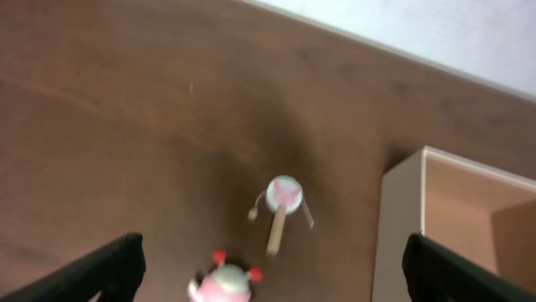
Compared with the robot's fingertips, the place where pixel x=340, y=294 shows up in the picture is lower.
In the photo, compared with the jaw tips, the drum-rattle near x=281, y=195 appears higher.
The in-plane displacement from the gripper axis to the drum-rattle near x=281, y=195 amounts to 0.6 inches right and 5.8 inches down.
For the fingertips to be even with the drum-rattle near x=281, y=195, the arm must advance 9.4 inches.
